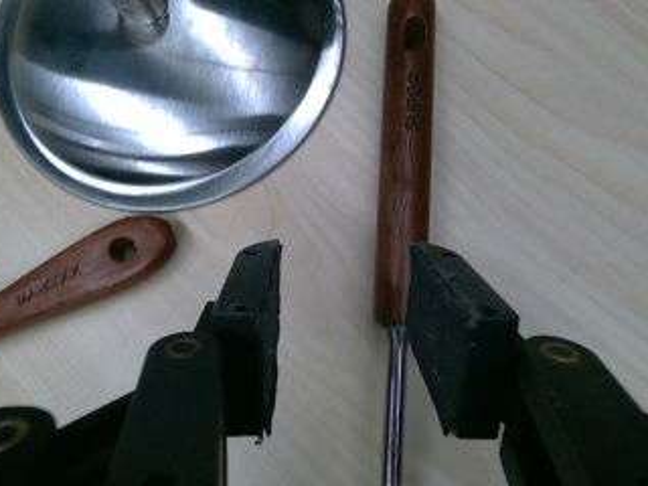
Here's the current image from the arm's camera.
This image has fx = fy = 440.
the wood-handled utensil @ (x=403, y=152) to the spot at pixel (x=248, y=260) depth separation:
7 centimeters.
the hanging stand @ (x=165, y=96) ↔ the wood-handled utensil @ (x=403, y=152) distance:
10 centimeters.
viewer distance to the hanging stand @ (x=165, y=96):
17 centimeters.
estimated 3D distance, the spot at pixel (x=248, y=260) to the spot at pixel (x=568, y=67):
16 centimeters.
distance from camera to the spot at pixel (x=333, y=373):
16 centimeters.
